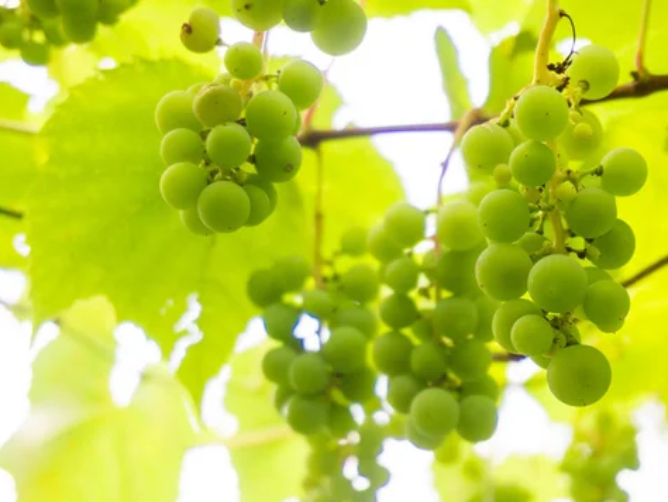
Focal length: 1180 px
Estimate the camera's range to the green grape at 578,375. Roughly 29.9 cm
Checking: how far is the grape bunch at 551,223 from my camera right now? Roughly 32.3 cm
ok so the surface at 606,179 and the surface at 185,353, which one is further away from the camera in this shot The surface at 185,353
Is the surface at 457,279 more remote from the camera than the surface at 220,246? No
